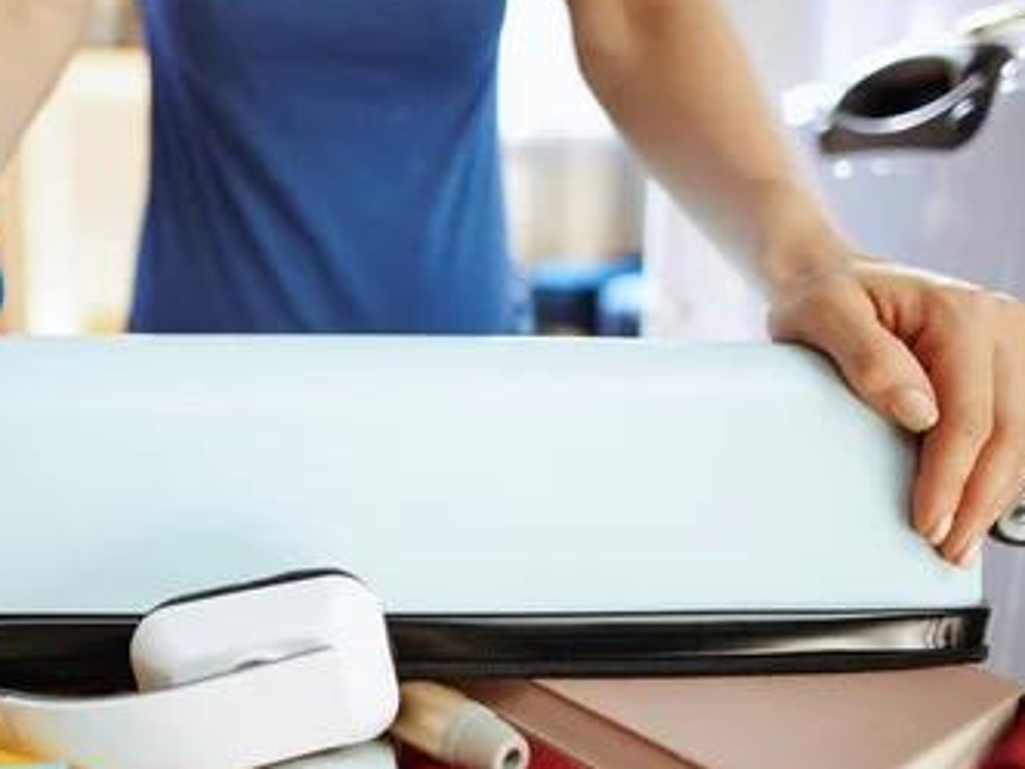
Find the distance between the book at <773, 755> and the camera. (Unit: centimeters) Roughly 40.4 cm from the viewpoint.
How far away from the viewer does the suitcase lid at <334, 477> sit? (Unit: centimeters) Somewhere near 44.5 cm.
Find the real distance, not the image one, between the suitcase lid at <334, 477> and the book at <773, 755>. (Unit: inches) Looks like 5.6 in.
